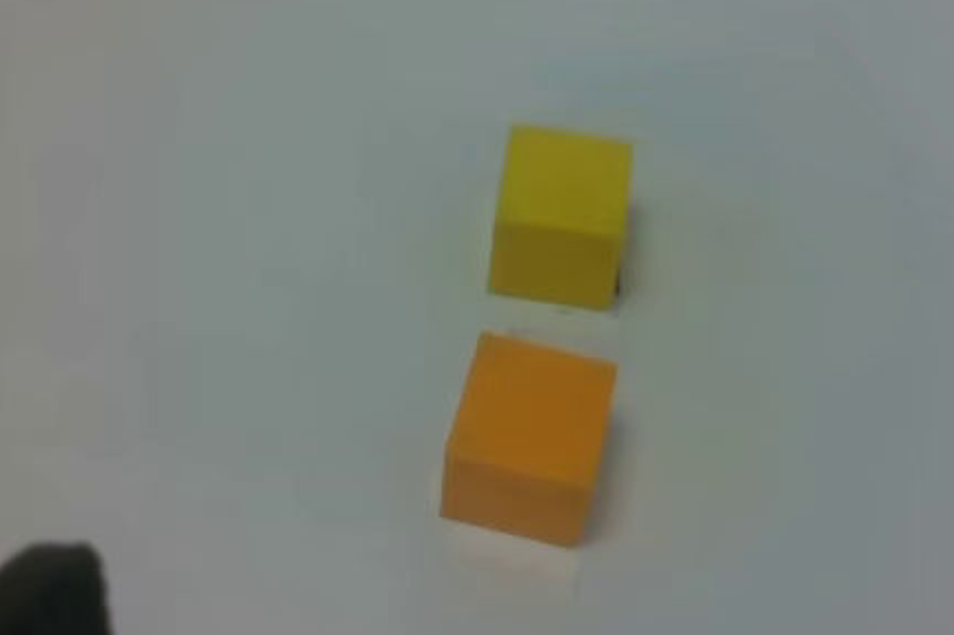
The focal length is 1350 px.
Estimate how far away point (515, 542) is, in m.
0.38
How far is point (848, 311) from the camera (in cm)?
44.7
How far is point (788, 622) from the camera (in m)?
0.38
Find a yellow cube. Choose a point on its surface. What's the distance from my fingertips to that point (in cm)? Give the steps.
Where the fingertips would meet: pixel (563, 589), depth ≈ 12.0 cm
Yellow cube: pixel (562, 207), depth ≈ 41.2 cm
Forward = object depth − fingertip depth = 41.2 − 12.0 = 29.2 cm
Right of the fingertips ≈ 0.6 cm
Down from the fingertips ≈ -4.4 cm
Total distance = √(forward² + right² + down²) = √(29.2² + 0.6² + (-4.4)²) = 29.5 cm
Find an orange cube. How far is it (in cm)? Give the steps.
Pixel: (533, 418)
Edge pixels: (505, 532), (549, 348)
Size in the image = √((549 − 505)² + (532 − 348)²) = 189 px
Physical size ≈ 5.3 cm
Depth = focal length × physical size ÷ size in the image = 1350 × 5.3 ÷ 189 = 37.9 cm
